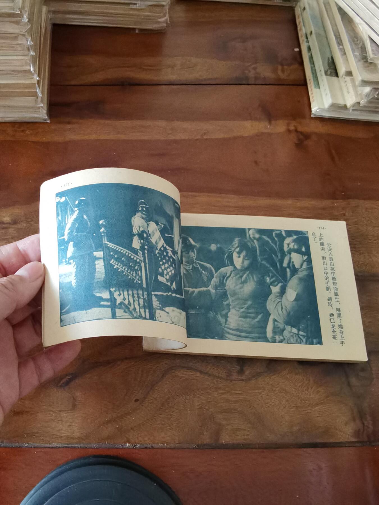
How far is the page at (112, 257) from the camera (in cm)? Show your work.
Opposite edges: (112, 168), (112, 335)
Actual size ≈ 9.0 cm
Size in pixels = 335 - 168 = 167 px
Focal length ≈ 390 px
Distance = focal length * actual size / size in pixels = 390 * 9.0 / 167 = 21.0 cm
